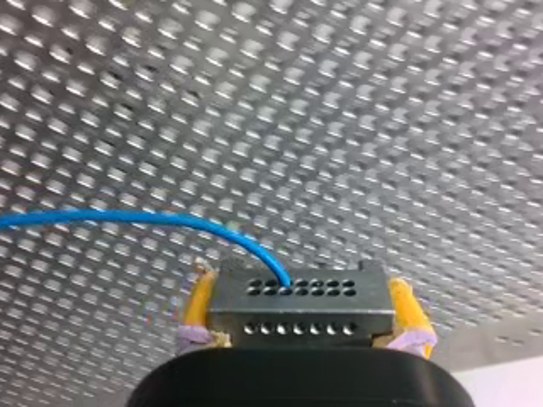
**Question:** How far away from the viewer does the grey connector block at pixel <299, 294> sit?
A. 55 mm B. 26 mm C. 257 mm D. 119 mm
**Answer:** D. 119 mm

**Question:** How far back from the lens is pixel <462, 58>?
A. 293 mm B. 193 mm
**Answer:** A. 293 mm

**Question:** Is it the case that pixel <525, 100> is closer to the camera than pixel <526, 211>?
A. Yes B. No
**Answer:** A. Yes

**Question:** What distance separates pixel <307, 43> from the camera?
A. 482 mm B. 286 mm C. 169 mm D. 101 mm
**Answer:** B. 286 mm

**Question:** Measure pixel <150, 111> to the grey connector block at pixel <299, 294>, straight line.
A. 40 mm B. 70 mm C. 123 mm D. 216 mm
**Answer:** D. 216 mm

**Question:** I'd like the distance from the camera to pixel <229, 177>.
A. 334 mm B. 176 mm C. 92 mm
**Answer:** A. 334 mm

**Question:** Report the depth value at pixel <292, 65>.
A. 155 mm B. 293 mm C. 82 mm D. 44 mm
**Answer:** B. 293 mm

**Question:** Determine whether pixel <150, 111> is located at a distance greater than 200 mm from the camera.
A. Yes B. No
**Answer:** A. Yes

